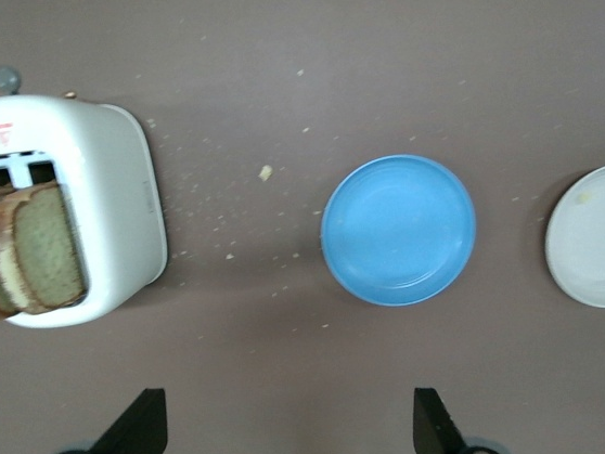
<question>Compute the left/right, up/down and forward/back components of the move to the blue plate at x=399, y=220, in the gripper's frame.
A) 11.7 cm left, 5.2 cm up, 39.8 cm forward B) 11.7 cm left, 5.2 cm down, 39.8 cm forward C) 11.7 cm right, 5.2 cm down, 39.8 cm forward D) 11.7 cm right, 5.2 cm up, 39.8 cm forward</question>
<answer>D</answer>
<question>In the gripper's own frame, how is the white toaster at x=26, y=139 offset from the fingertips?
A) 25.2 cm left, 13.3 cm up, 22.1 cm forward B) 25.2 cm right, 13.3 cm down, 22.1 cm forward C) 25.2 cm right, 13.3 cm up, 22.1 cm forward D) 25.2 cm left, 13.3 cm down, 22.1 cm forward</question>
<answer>A</answer>
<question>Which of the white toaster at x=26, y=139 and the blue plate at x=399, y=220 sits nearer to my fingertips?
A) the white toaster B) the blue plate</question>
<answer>A</answer>
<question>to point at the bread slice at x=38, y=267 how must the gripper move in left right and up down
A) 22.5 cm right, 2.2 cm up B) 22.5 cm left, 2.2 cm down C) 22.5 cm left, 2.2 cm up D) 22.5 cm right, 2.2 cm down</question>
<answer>C</answer>
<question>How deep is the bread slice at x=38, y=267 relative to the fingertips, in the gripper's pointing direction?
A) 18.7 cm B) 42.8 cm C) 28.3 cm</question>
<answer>A</answer>
